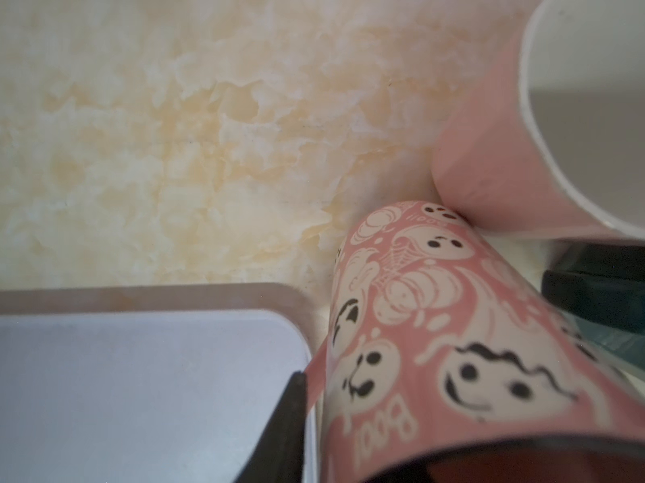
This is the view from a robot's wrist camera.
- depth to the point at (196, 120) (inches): 7.9
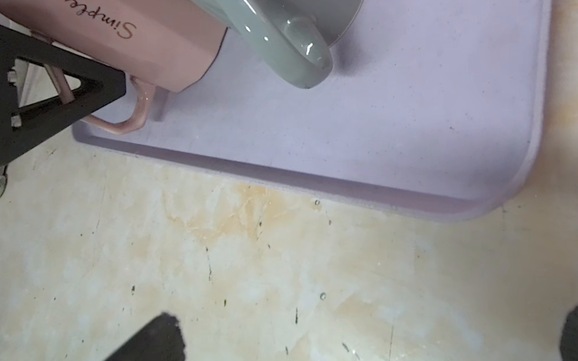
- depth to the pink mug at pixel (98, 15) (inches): 9.3
